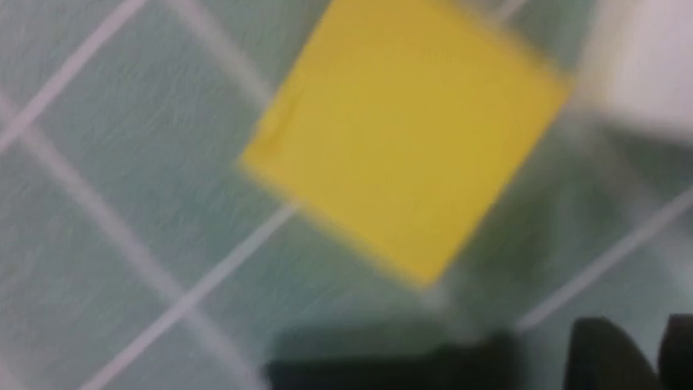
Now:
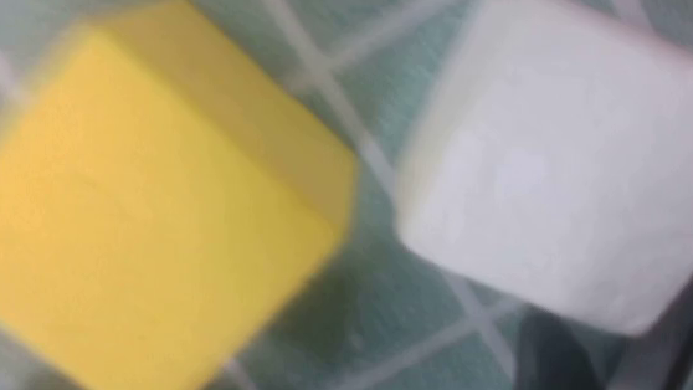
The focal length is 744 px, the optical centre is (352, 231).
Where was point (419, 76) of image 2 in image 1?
[575, 17]
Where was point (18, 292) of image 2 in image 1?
[322, 178]
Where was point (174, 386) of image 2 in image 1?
[446, 240]
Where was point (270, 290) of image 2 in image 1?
[516, 143]
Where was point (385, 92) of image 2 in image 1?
[548, 36]
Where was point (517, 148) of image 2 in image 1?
[689, 11]
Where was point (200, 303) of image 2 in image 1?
[462, 164]
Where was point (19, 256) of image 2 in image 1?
[323, 148]
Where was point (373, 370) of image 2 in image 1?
[569, 287]
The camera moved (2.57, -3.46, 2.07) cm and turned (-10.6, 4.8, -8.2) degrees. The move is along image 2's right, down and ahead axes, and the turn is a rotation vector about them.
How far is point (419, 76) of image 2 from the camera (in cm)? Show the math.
Same point in image 1: (575, 17)
Lens distortion: small
Without the rotation = (575, 17) rotated by (10.6, -4.8, 8.2) degrees = (561, -102)
Parallax in y = -102 - 76 = -178 px
Pixels from centre = -102 - 231 = -333 px
Depth = (focal length * move down - pixels from centre * move ahead) / parallax = (744 * (-3.46) - (-333) * 2.07) / (-178) = (-2574.24 - (-689.31)) / (-178) = -1884.93 / (-178) = 10.6 cm
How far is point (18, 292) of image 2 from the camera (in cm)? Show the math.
Same point in image 1: (322, 178)
Lens distortion: small
Without the rotation = (322, 178) rotated by (10.6, -4.8, 8.2) degrees = (276, 27)
Parallax in y = 27 - 292 = -265 px
Pixels from centre = 27 - 231 = -204 px
Depth = (focal length * move down - pixels from centre * move ahead) / parallax = (744 * (-3.46) - (-204) * 2.07) / (-265) = (-2574.24 - (-422.28)) / (-265) = -2151.96 / (-265) = 8.1 cm
